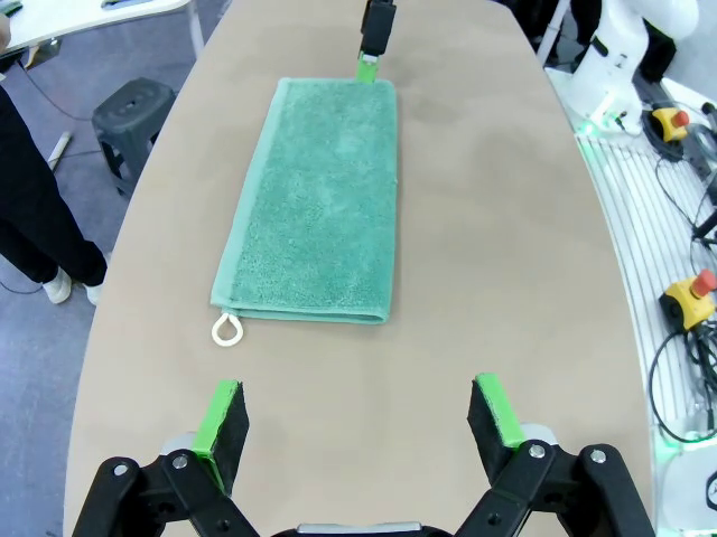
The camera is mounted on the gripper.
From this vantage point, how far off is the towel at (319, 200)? Around 440 mm
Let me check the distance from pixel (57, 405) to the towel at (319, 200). Around 1322 mm
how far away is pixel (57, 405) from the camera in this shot Around 1103 mm
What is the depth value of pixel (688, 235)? Around 650 mm
